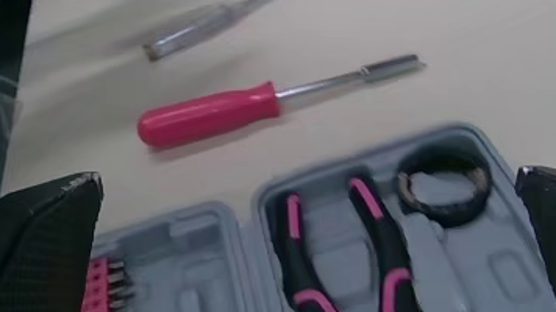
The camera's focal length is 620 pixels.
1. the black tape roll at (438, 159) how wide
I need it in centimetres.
Around 4.2 cm.
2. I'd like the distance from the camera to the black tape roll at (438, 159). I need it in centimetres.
Around 29.8 cm.
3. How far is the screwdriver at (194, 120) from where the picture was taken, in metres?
Around 0.364 m.
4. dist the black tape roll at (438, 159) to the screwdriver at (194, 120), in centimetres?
Around 14.2 cm.
